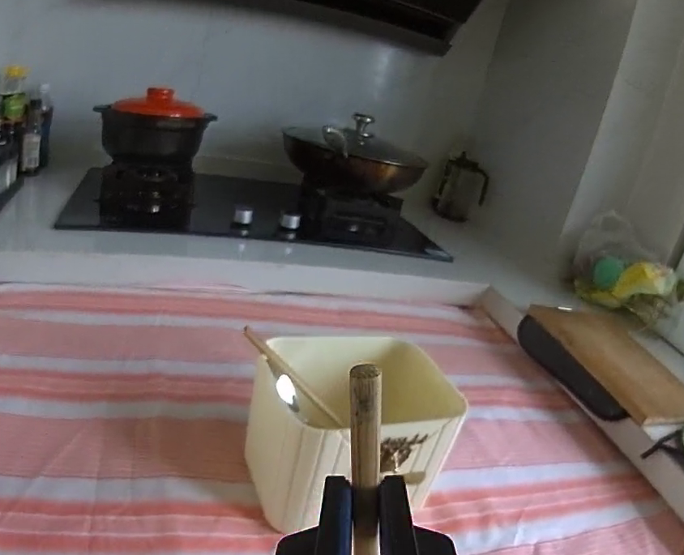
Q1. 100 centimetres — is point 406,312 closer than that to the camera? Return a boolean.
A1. true

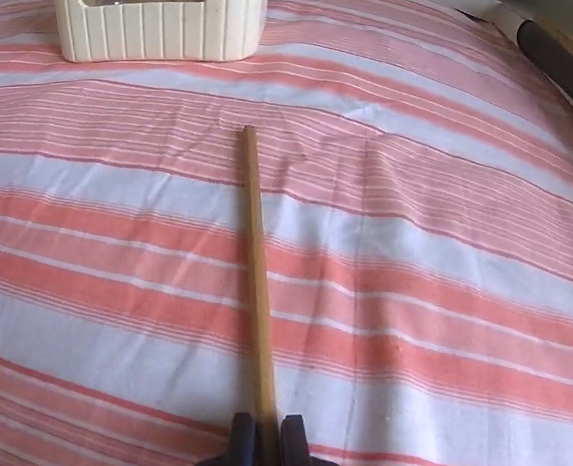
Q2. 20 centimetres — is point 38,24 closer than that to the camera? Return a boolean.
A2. false

